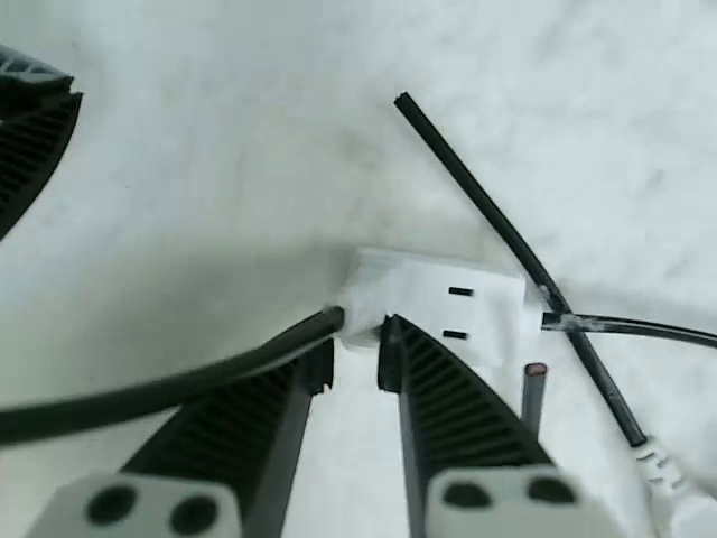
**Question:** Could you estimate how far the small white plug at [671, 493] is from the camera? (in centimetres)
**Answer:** Estimated at 16.1 centimetres.

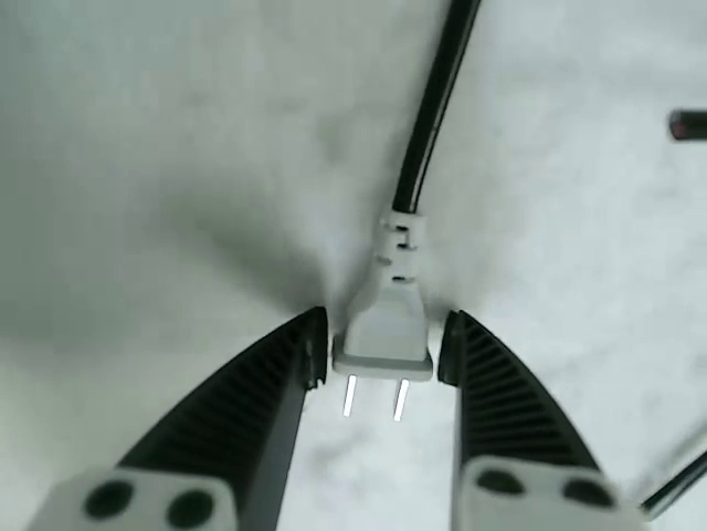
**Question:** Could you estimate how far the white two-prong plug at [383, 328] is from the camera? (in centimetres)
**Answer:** Estimated at 12.6 centimetres.

